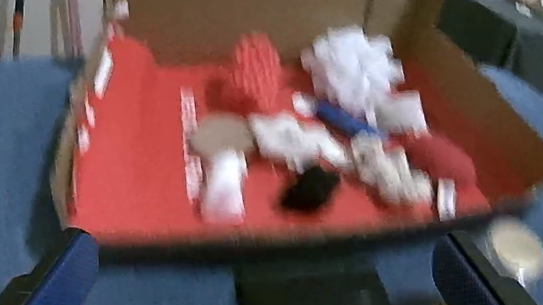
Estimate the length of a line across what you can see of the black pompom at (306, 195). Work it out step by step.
Real size ≈ 3.4 cm
Edge pixels: (298, 211), (322, 168)
Size in pixels = √((322 - 298)² + (211 - 168)²) = 49 px
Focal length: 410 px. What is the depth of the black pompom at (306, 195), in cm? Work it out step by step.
Distance = focal length · real size / size in pixels = 410 · 3.4 / 49 = 28.4 cm
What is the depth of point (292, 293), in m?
0.164
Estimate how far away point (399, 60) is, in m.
0.480
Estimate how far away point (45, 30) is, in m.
1.205
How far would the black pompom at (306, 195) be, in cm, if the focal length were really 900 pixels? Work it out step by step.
Distance = focal length · real size / size in pixels = 900 · 3.4 / 49 = 62.4 cm
